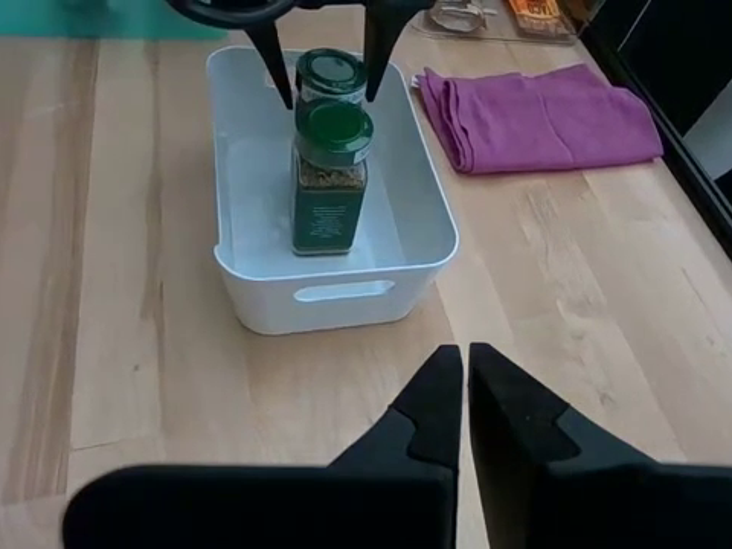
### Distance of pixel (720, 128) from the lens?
~207.2 cm

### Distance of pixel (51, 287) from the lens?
~32.8 cm

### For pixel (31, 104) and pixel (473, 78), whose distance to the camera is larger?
pixel (473, 78)

